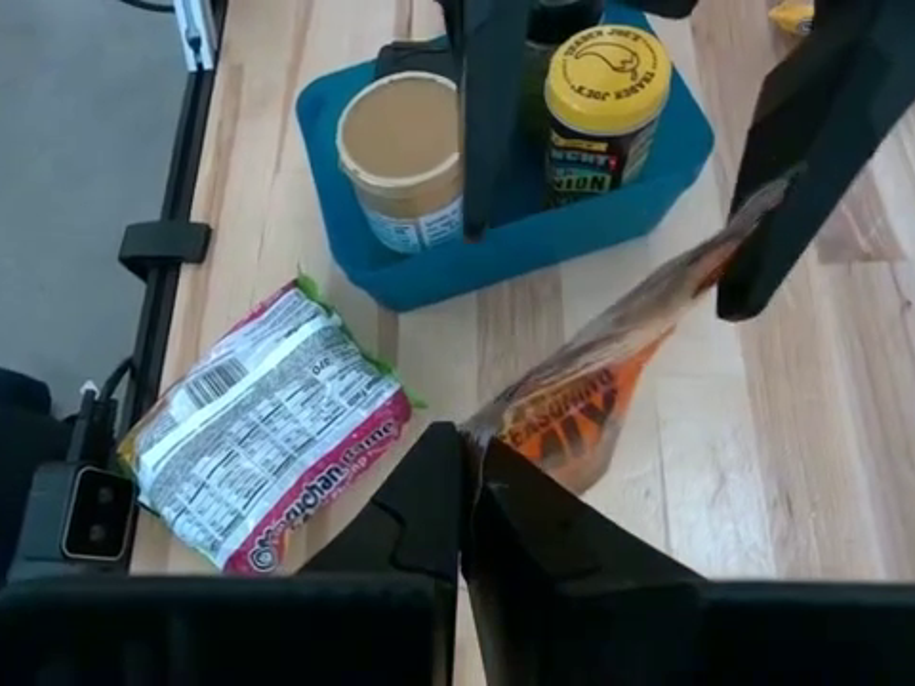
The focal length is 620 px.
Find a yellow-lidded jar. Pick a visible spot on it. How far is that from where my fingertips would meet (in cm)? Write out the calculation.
Where the fingertips would meet: pixel (463, 451), depth ≈ 10.9 cm
Yellow-lidded jar: pixel (612, 69), depth ≈ 25.0 cm
Forward = object depth - fingertip depth = 25.0 - 10.9 = 14.1 cm
Right of the fingertips ≈ 7.5 cm
Down from the fingertips ≈ -13.1 cm
Straight-line distance = √(forward² + right² + down²) = √(14.1² + 7.5² + (-13.1)²) = 20.7 cm
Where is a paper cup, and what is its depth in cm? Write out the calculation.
Location: (399, 159)
Opposite edges: (394, 74), (404, 253)
Size in the image = √((404 - 394)² + (253 - 74)²) = 179 px
True size ≈ 7.8 cm
Depth = focal length · true size / size in the image = 620 · 7.8 / 179 = 27.0 cm
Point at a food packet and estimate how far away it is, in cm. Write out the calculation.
Location: (281, 418)
Opposite edges: (172, 531), (352, 341)
Size in the image = √((352 - 172)² + (531 - 341)²) = 262 px
True size ≈ 12.3 cm
Depth = focal length · true size / size in the image = 620 · 12.3 / 262 = 29.1 cm
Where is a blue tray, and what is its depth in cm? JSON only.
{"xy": [536, 237], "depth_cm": 30.1}
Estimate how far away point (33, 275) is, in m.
1.487
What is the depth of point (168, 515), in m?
0.287
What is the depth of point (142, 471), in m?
0.294
